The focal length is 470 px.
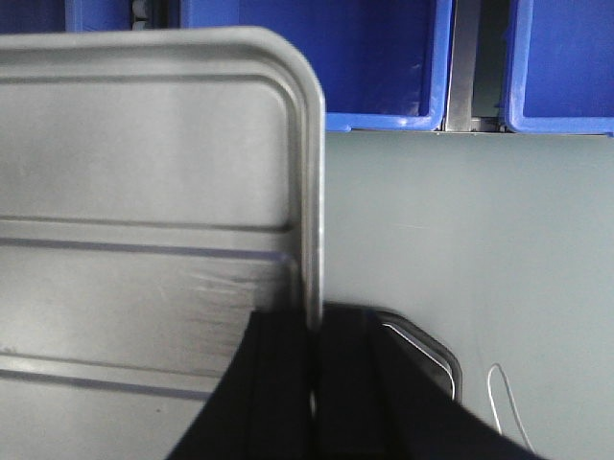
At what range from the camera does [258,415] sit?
0.079 meters

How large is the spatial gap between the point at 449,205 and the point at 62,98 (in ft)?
2.833

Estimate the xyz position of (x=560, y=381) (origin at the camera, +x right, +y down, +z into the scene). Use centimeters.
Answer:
(50.0, 33.1, 94.7)

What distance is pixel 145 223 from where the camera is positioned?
0.421ft

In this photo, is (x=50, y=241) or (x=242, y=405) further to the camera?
(x=50, y=241)

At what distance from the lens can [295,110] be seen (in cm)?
12.3

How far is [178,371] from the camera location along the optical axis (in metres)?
0.136

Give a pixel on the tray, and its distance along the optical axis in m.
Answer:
(145, 192), 0.127 m

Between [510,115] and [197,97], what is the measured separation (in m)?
0.539

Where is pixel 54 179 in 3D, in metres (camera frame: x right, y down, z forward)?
(-0.068, -0.009, 0.130)

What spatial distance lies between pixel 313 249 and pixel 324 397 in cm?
4.6

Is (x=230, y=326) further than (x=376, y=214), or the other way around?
(x=376, y=214)

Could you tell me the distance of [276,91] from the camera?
0.394 feet

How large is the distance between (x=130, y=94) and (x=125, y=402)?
89mm

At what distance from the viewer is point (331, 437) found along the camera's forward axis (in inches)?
3.05

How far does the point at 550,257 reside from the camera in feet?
2.901

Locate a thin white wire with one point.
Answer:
(492, 403)

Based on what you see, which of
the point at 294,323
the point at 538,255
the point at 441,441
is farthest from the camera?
the point at 538,255

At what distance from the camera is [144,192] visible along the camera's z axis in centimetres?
12.7
